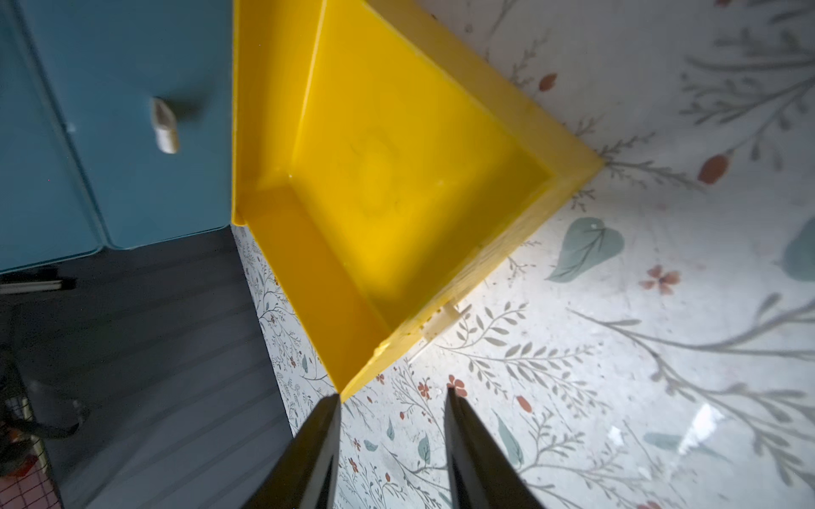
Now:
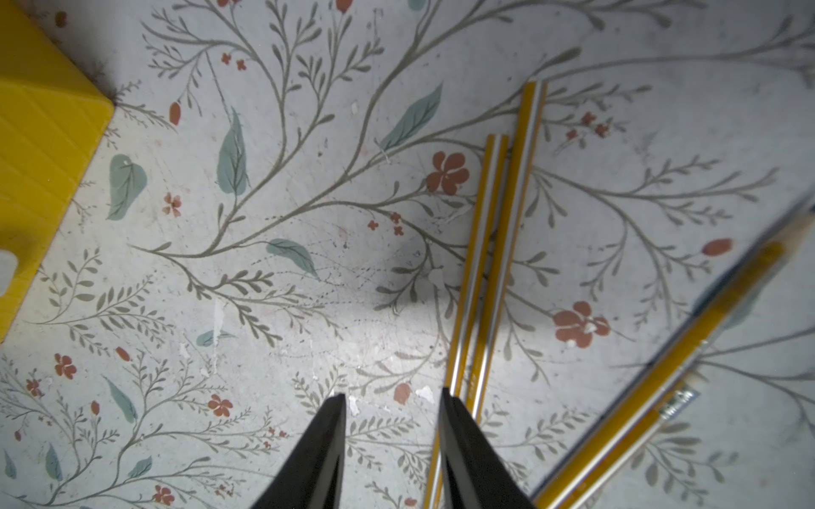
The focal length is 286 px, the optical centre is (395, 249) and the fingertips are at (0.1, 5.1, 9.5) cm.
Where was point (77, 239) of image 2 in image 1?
[502, 291]
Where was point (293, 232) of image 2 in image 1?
out of view
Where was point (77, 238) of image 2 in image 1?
[502, 290]
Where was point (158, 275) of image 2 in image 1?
[603, 349]
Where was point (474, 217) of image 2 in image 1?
out of view
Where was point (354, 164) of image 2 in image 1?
out of view
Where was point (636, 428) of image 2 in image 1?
out of view
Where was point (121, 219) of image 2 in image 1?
[567, 282]
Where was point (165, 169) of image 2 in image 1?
[663, 238]
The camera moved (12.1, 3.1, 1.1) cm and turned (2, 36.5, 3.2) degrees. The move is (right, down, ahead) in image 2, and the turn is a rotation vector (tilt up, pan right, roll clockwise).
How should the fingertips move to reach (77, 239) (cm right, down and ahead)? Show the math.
Match in image 1: (502, 291)
Lens distortion: small
With the camera's turn undone = (502, 291) rotated by (-2, -36.5, -3.2) degrees = (316, 300)
Shift in x = 316 - 77 = 239 px
Pixels from centre = 316 - 395 = -79 px
Depth = (focal length * move right - pixels from centre * move ahead) / shift = (286 * 12.1 - (-79) * 1.1) / 239 = (3460.6 - (-86.9)) / 239 = 3547.5 / 239 = 14.8 cm
Right of the camera = (x - centre x) * depth / focal length = (77 - 395) * 14.8 / 286 = -16.5 cm
Down from the camera = (y - centre y) * depth / focal length = (239 - 249) * 14.8 / 286 = -0.5 cm
From the fingertips = (right, down, depth) - fingertips = (-16.5, -0.5, 14.8) - (0.1, 5.1, 9.5) = (-16.6, -5.6, 5.3) cm
Between the fingers? no
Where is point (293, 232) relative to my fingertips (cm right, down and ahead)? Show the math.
Match in image 1: out of view, so can't triangulate
Estimated depth ~ 12.4 cm
Right of the camera = (x - centre x) * depth / focal length = (293 - 395) * 12.4 / 286 = -4.4 cm
Down from the camera = (y - centre y) * depth / focal length = (232 - 249) * 12.4 / 286 = -0.7 cm
From the fingertips = (right, down, depth) - fingertips = (-4.4, -0.7, 12.4) - (0.1, 5.1, 9.5) = (-4.5, -5.8, 2.9) cm
Between the fingers? no
